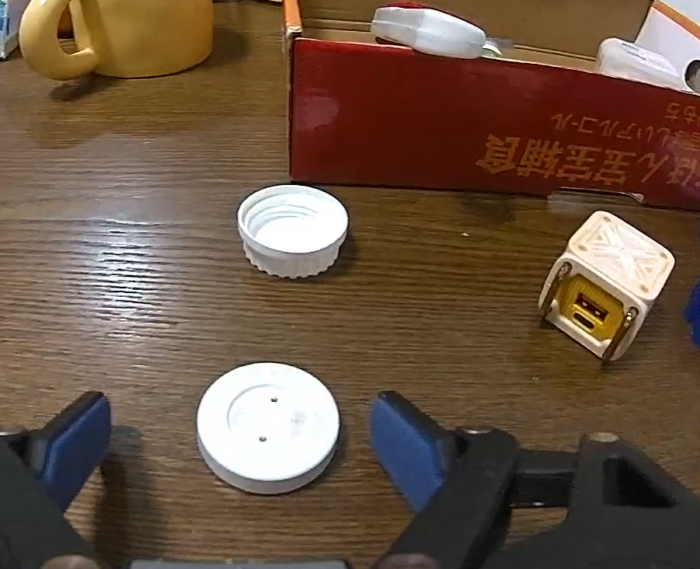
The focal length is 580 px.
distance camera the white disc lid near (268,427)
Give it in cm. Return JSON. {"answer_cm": 15.8}
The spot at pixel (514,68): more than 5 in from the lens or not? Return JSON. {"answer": true}
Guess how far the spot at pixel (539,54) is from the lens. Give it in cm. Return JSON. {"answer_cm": 44.1}
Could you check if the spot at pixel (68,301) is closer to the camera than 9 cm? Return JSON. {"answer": false}
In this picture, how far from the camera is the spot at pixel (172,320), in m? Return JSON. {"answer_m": 0.194}
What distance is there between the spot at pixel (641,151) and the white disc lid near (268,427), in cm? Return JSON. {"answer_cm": 22.3}
